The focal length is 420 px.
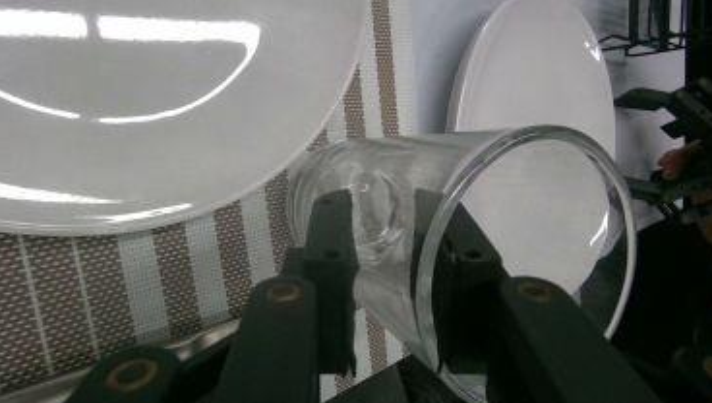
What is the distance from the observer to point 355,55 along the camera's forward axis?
17.5 cm

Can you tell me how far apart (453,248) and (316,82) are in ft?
0.359

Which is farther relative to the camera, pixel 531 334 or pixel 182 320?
pixel 182 320

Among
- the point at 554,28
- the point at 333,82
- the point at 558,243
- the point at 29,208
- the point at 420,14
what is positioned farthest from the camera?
the point at 554,28

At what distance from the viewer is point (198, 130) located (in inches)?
5.69

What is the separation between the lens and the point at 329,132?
19.2 cm

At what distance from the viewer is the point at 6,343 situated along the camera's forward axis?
120mm

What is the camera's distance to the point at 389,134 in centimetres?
21.6

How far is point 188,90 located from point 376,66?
0.096m

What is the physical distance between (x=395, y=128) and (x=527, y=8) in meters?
0.120

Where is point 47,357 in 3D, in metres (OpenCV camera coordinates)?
(-0.097, 0.049, 0.127)

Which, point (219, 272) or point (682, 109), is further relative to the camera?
point (682, 109)

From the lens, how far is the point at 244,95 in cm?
15.6

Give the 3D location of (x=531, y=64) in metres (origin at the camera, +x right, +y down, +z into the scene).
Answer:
(0.116, -0.090, 0.280)

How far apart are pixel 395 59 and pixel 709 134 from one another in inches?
12.84

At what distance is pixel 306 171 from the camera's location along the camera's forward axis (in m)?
0.175

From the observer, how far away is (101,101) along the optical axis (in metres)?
0.129
